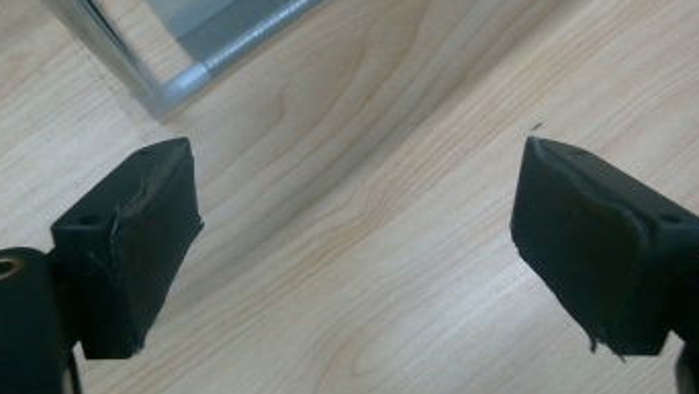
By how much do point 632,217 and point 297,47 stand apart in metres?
0.186

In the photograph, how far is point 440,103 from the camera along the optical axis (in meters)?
0.227

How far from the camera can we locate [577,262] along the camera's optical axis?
88 millimetres

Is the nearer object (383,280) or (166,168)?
(166,168)

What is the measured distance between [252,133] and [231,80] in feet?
0.099

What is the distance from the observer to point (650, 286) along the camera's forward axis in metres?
0.073

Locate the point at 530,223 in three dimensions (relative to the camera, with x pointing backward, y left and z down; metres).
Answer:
(-0.103, -0.041, 0.006)

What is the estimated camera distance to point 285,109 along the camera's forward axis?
0.220 metres

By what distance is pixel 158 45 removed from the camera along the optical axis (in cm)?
22.0

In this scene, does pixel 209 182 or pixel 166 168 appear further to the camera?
pixel 209 182

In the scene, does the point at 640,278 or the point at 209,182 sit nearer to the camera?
the point at 640,278

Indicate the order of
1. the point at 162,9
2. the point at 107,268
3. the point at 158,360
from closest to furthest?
1. the point at 107,268
2. the point at 158,360
3. the point at 162,9

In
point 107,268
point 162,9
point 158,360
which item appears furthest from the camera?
point 162,9

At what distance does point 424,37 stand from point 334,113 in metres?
0.064

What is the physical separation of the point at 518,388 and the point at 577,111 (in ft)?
0.459

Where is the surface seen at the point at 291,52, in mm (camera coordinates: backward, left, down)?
(-225, 30, -75)

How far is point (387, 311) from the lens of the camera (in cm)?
21.0

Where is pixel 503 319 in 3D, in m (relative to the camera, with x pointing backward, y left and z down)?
(-0.213, -0.072, 0.057)

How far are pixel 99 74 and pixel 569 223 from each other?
22.3 centimetres

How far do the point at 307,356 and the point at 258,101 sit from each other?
0.125 metres

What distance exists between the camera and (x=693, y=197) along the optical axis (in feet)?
0.753

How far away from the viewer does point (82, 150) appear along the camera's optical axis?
0.210m

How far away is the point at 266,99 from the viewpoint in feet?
0.723
